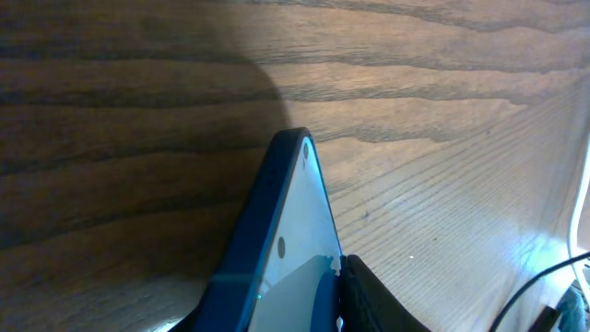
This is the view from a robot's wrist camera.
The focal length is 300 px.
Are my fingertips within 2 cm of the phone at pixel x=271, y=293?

nope

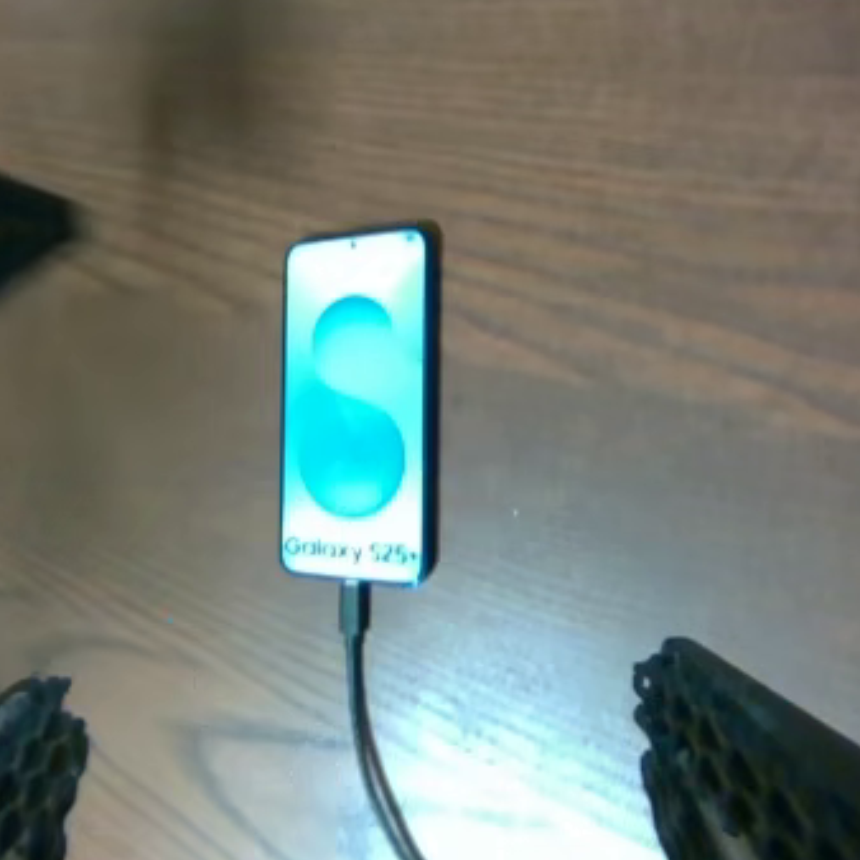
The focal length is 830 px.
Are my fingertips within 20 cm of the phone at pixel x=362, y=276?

nope

